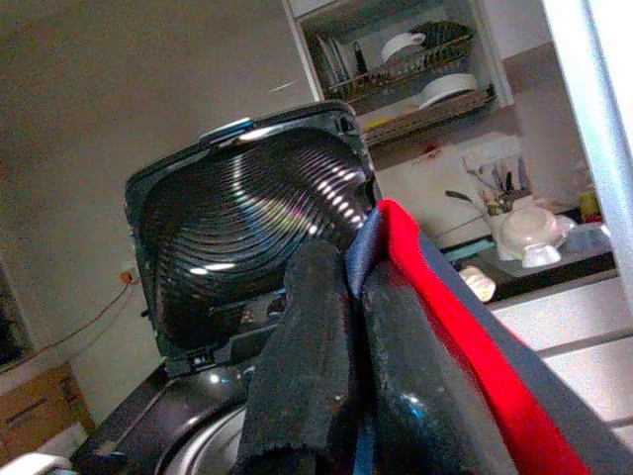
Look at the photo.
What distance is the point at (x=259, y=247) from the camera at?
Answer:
719 mm or so.
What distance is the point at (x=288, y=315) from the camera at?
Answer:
70 mm or so.
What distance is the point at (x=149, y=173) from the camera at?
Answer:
734 mm or so.
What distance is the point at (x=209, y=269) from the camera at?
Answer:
729 mm or so.
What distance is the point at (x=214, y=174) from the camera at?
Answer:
726 mm or so.
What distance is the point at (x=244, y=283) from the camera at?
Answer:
723 mm or so.
